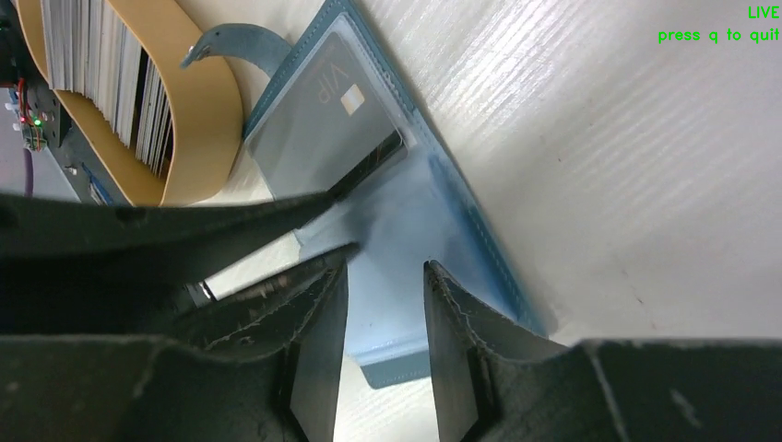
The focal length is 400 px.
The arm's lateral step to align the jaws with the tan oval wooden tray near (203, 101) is 88 mm left.
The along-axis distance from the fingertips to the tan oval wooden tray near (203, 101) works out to 84 mm.
